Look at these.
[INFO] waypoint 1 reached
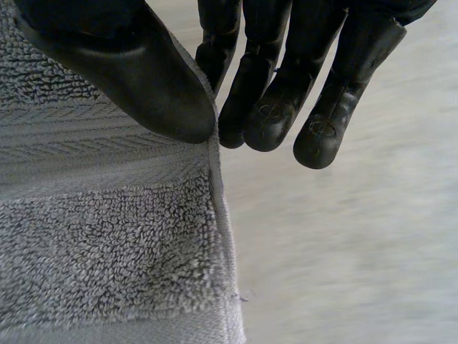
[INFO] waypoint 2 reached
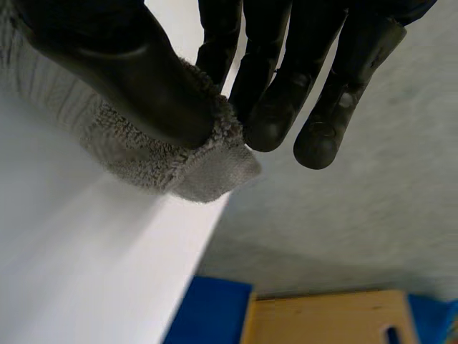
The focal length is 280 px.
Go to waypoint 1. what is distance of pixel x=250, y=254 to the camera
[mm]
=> 507mm
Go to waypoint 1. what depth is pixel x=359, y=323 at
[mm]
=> 492mm
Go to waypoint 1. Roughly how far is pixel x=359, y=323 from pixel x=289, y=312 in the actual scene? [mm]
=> 121mm
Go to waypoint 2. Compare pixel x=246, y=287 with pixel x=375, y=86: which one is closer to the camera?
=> pixel x=375, y=86
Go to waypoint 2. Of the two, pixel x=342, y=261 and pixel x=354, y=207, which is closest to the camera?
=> pixel x=354, y=207
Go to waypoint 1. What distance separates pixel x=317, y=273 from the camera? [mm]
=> 505mm
